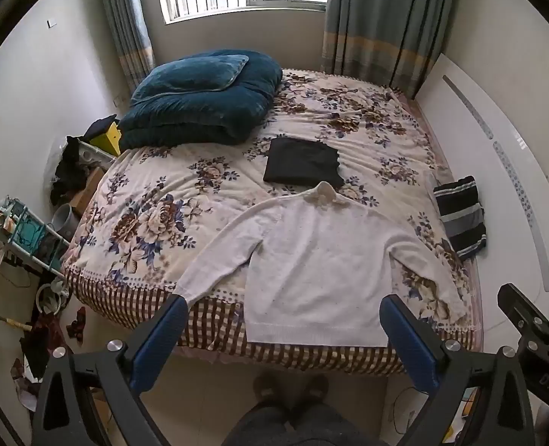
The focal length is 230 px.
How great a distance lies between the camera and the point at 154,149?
1.04 metres

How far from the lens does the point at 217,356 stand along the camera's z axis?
0.62 meters

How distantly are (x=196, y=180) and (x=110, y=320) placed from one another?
675 millimetres

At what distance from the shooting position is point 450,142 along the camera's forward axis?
3.278 feet

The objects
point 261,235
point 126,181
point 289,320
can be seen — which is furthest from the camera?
point 126,181

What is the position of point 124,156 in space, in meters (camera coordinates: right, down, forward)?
(-0.821, -0.362, 1.045)

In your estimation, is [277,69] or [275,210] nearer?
[275,210]

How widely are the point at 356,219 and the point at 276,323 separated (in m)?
0.47

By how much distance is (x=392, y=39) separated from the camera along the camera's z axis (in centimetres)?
113.4

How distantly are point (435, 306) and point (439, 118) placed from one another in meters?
1.19

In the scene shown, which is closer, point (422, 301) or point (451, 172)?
point (422, 301)

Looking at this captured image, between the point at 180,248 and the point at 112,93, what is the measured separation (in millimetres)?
1907

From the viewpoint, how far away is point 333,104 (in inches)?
46.67

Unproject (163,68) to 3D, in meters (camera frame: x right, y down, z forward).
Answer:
(-0.679, -0.926, 1.059)

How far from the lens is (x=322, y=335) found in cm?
60.6

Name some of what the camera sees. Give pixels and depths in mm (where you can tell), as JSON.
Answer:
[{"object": "pillow", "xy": [193, 76], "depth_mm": 981}, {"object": "white headboard", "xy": [508, 183]}, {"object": "floral bed", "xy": [160, 198], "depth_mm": 877}, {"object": "white long-sleeved sweater", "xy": [319, 266], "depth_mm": 728}, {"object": "folded black garment", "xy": [302, 161], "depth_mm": 956}, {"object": "folded black-and-grey striped garment", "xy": [461, 217], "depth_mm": 761}]

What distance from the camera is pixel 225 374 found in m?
0.94

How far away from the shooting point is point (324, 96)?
4.028 ft
